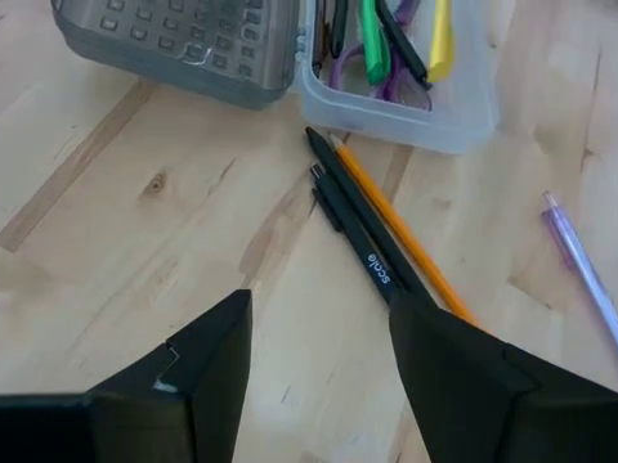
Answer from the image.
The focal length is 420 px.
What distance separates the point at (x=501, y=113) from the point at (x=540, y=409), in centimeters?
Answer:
~33.6cm
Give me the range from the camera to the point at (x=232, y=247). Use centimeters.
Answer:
~22.7cm
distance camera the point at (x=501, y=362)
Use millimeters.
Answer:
~69mm
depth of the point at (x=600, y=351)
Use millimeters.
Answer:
~277mm
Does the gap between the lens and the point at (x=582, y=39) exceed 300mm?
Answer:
yep
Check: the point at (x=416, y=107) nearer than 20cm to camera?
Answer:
nope
